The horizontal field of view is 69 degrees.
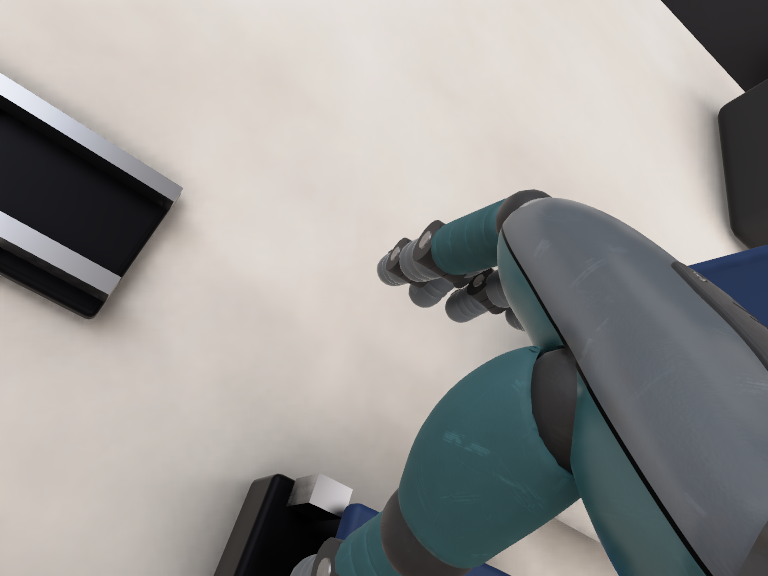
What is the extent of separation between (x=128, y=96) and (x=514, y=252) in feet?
0.680

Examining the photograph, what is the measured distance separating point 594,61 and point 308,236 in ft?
1.366

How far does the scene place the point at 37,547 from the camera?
0.175 metres

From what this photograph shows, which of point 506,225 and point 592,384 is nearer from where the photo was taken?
point 592,384

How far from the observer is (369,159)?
322 mm

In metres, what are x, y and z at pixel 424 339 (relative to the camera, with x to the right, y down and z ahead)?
(0.021, 0.027, 0.295)

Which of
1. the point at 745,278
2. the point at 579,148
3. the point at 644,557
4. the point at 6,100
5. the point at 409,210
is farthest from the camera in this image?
the point at 579,148

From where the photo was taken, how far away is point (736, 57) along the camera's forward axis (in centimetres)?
187.4

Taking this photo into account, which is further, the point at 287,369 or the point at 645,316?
the point at 287,369

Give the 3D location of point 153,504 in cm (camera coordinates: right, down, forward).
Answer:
(-8.1, 7.6, 19.7)

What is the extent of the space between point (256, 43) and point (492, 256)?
8.72 inches

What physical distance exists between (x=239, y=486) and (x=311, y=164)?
0.164 m

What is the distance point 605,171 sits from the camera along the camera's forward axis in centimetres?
47.8

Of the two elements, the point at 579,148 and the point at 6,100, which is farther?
the point at 579,148

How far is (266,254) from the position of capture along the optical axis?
0.260m

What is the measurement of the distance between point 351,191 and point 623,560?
0.250m

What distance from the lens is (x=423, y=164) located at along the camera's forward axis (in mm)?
347

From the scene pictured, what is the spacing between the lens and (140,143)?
24.5cm

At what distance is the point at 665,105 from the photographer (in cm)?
61.3

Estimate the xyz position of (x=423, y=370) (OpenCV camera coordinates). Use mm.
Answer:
(20, 42, 287)

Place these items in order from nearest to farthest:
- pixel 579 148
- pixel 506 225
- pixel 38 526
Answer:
1. pixel 506 225
2. pixel 38 526
3. pixel 579 148

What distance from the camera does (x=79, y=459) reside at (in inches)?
7.45

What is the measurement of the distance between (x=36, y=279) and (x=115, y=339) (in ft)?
0.111
